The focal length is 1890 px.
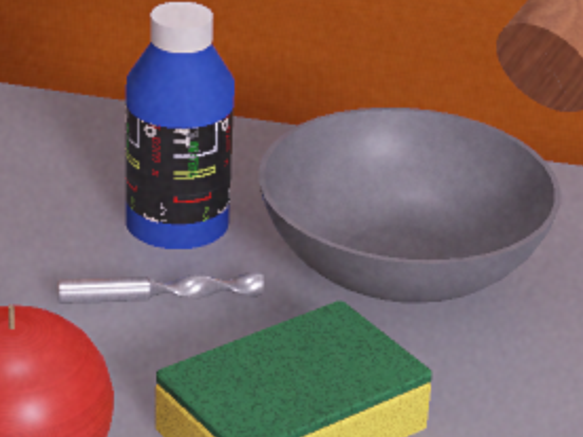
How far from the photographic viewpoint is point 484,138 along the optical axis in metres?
0.981

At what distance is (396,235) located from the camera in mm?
970

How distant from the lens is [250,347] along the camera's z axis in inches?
32.76

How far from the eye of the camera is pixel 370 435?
2.679 feet

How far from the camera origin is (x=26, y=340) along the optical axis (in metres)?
0.756

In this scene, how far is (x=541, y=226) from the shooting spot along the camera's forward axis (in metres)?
0.899

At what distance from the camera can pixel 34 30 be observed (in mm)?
1258
